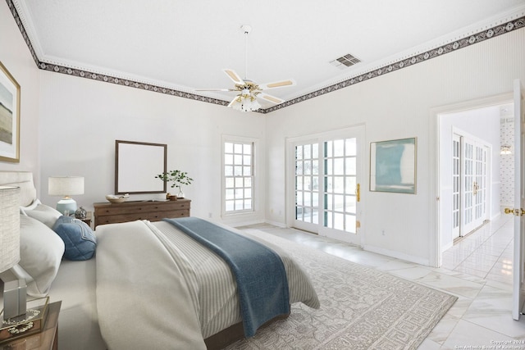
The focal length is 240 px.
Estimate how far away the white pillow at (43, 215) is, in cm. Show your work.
Edges: (21, 207), (53, 225)
Real size ~ 30.2 cm
Size in pixels = sqrt((53 - 21)**2 + (225 - 207)**2) = 37 px
Distance = focal length * real size / size in pixels = 240 * 30.2 / 37 = 195.9 cm
